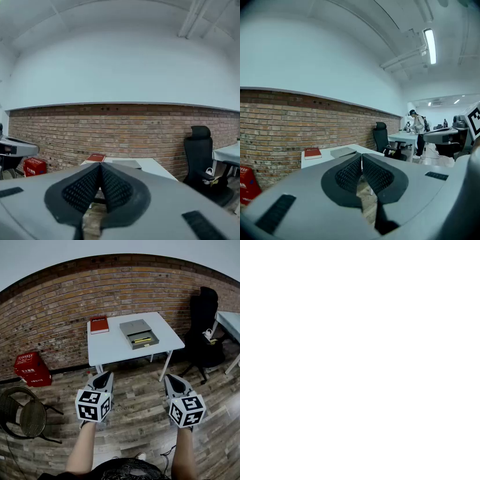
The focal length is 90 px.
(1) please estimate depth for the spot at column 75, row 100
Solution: Around 36.7 inches.
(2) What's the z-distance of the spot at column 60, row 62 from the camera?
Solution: Around 37.6 inches.
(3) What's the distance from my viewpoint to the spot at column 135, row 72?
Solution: Around 38.2 inches.
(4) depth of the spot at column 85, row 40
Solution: Around 38.8 inches.
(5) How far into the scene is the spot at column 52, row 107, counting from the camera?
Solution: Around 41.3 inches.
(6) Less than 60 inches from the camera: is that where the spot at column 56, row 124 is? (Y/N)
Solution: Y.
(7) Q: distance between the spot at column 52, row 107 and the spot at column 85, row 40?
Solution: Around 46.1 inches.
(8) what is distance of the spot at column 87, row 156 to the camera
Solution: Around 39.8 inches.
